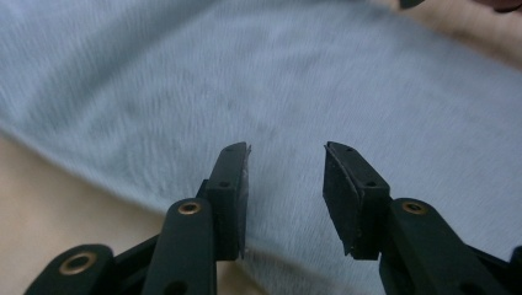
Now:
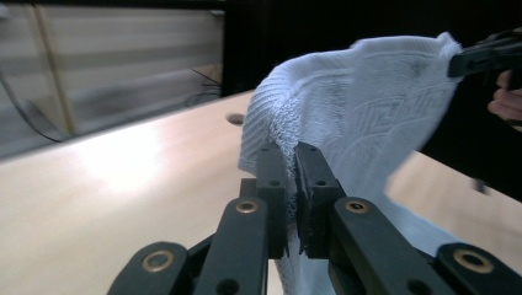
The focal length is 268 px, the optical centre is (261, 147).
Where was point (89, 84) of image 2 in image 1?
out of view
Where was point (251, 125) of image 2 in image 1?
moved
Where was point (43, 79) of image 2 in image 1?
out of view
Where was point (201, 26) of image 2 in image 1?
out of view
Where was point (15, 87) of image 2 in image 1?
out of view
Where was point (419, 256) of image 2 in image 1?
on the gripper
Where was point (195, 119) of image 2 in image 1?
out of view
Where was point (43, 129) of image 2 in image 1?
out of view
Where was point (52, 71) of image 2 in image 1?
out of view
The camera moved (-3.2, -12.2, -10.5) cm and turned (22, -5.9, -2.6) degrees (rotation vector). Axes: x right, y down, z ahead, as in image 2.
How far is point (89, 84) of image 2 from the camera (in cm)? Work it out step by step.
Same point in image 1: out of view, so can't triangulate
Depth ≈ 137.2 cm
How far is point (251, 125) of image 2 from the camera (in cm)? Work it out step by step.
Same point in image 1: it moved, so can't triangulate
Depth ≈ 13.0 cm
